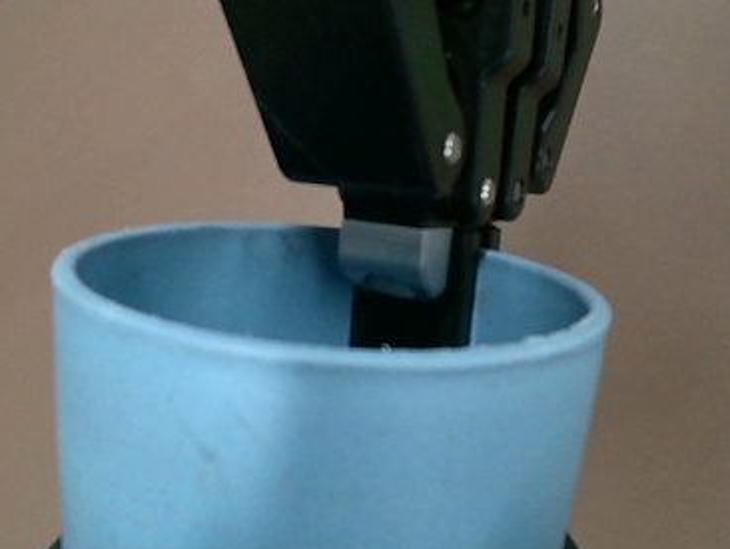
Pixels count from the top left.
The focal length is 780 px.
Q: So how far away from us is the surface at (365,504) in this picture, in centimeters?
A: About 8.7 centimeters
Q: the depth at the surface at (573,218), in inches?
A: About 20.8 inches
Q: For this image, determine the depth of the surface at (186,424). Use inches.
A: About 3.4 inches
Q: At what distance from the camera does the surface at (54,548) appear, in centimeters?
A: About 12.5 centimeters
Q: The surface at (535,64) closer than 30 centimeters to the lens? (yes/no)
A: Yes
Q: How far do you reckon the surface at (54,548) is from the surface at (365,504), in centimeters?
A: About 6.5 centimeters
